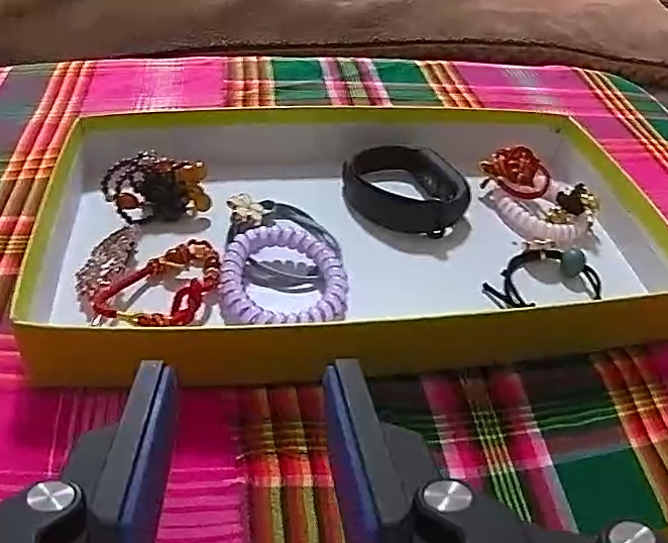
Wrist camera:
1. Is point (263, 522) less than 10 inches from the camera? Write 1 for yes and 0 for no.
1
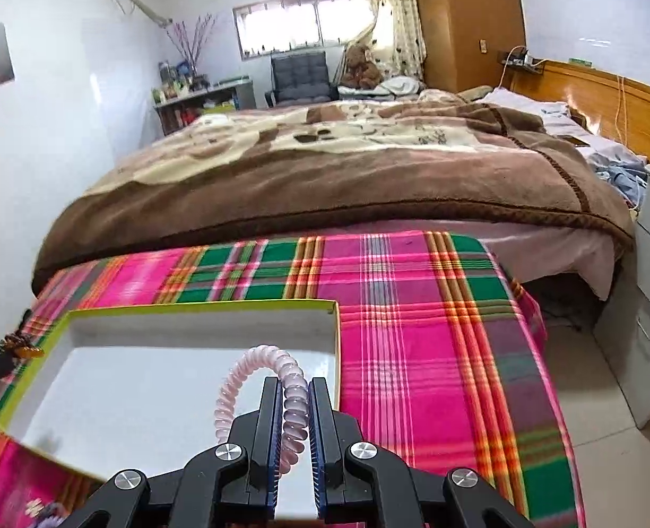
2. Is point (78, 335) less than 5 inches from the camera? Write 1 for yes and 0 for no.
0
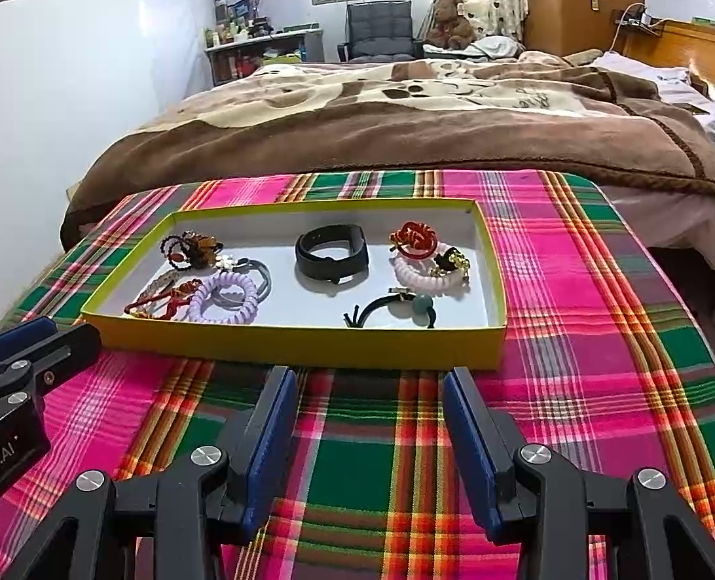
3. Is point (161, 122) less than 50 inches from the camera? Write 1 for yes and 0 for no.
1
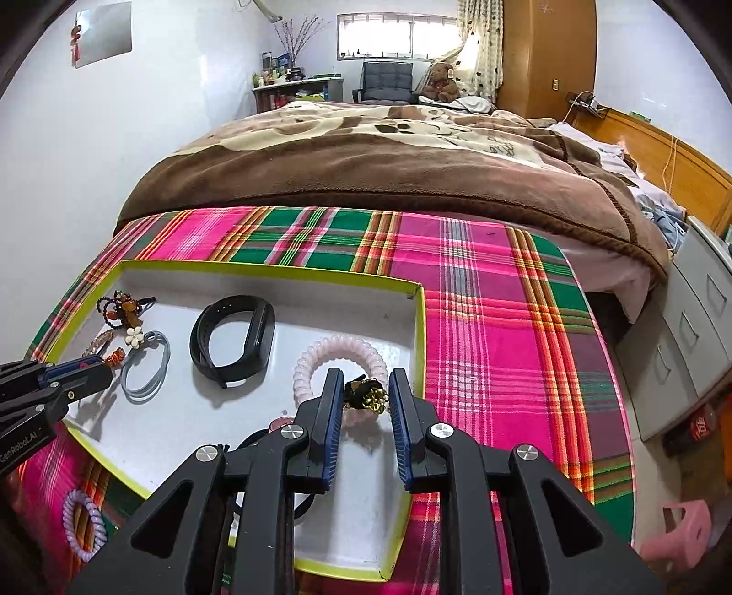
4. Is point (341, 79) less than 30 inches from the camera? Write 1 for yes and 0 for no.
0
